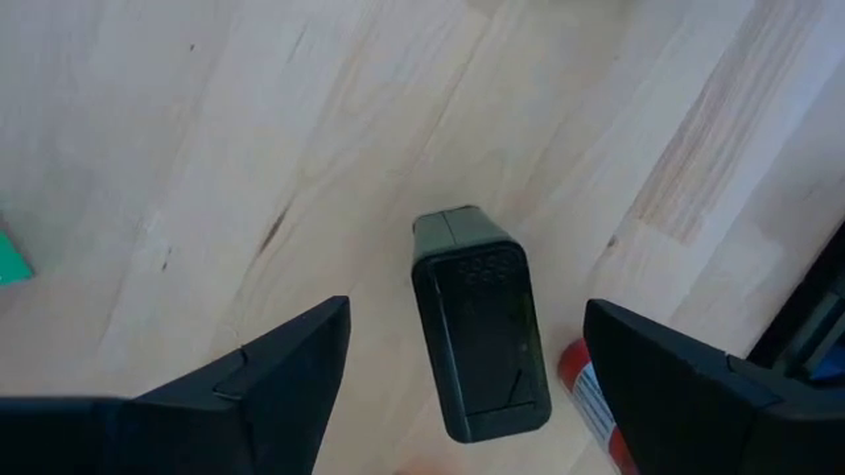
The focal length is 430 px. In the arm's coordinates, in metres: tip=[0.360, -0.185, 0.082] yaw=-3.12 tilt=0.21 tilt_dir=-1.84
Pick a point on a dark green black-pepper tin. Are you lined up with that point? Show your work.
Dark green black-pepper tin: pixel (481, 329)
Spot straight below the gripper: (463, 310)
Gap right in the picture ≈ 0.005 m
Gap up in the picture ≈ -0.005 m
Picture right, in the arm's axes = (cos(yaw), sin(yaw)) = (cos(-3.12), sin(-3.12)) = (-1.000, -0.022)
Picture up, in the arm's axes = (-sin(yaw), cos(yaw)) = (0.022, -1.000)
Move = gap right × picture right + gap up × picture up = 0.005 × (-1.000, -0.022) + (-0.005) × (0.022, -1.000) = (-0.005, 0.005) m
Target = tip + move = (0.360, -0.185) + (-0.005, 0.005) = (0.355, -0.180) m
Distance to move = √((-0.005)² + 0.005²) = 0.007 m
Lined up (within 0.02 m)? 0.007 < 0.02, so yes
